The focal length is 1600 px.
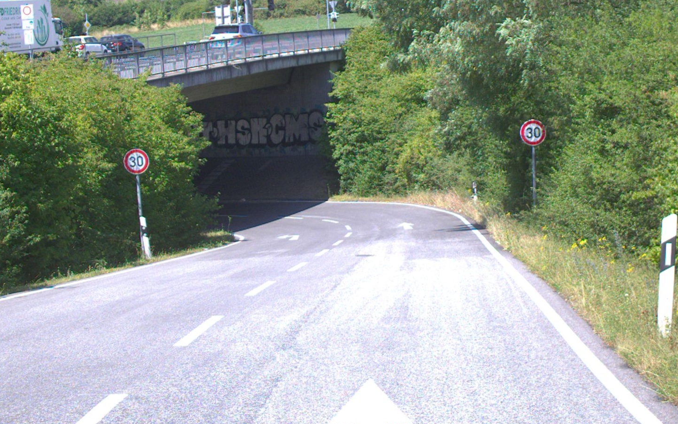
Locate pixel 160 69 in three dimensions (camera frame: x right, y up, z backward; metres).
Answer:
(-5.48, 4.35, -49.08)

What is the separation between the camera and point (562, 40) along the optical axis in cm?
2827

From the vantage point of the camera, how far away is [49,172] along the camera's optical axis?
1225 inches

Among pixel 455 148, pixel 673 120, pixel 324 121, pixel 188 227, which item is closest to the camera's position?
pixel 673 120

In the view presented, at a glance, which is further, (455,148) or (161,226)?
(455,148)

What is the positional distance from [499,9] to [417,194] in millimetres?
36373

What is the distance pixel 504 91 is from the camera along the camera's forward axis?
124ft

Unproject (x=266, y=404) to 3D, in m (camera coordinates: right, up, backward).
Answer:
(-0.47, -1.23, -10.37)

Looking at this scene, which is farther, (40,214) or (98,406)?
(40,214)

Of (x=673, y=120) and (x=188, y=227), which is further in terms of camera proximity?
(x=188, y=227)

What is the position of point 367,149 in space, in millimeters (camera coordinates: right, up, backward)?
(1273, 2740, -70440)

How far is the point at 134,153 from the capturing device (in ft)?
130

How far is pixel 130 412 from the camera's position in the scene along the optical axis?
1026cm

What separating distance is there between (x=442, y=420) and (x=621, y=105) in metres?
14.2

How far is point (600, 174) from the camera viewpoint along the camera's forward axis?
23697mm

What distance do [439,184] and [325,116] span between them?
15554 mm

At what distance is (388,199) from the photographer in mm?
66182

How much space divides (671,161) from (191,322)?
6.40 metres

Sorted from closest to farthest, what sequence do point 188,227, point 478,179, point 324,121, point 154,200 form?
point 154,200
point 188,227
point 478,179
point 324,121

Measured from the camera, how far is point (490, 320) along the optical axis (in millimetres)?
15669

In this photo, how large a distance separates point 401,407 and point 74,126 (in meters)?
22.1

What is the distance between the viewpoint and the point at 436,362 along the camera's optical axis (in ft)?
41.0

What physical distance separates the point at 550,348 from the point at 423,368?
1.54 metres
